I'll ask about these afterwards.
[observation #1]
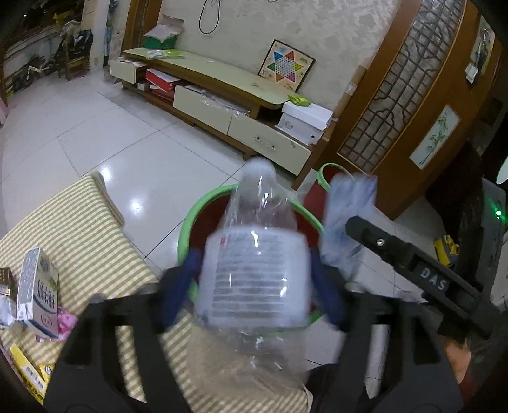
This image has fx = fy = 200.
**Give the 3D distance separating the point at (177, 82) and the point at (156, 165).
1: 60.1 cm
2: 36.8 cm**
1

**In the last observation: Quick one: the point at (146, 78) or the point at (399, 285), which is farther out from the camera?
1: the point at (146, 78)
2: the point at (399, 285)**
1

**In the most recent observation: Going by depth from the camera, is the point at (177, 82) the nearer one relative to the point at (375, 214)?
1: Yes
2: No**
1

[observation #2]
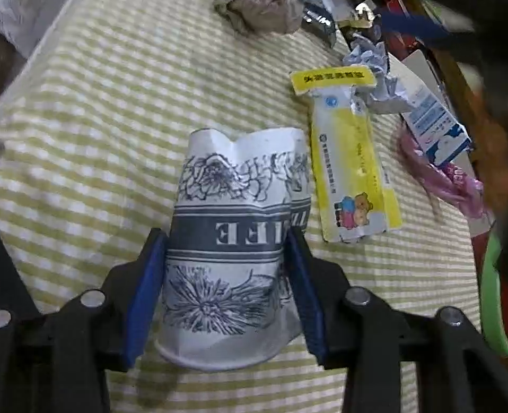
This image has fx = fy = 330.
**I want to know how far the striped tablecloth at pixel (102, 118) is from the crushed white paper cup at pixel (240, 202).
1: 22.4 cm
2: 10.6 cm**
2

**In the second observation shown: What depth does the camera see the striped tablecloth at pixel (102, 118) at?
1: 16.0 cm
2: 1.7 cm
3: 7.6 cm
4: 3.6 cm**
1

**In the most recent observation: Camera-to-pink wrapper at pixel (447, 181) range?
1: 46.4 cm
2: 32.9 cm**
2

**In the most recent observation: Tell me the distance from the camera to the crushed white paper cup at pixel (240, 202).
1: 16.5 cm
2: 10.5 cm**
2

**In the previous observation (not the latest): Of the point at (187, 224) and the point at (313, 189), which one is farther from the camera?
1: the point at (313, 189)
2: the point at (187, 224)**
1

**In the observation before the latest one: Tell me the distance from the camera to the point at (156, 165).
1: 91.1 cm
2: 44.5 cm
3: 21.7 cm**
1

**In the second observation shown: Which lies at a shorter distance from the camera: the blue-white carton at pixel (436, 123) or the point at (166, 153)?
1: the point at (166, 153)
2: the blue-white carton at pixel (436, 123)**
1

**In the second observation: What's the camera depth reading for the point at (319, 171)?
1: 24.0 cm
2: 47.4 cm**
1

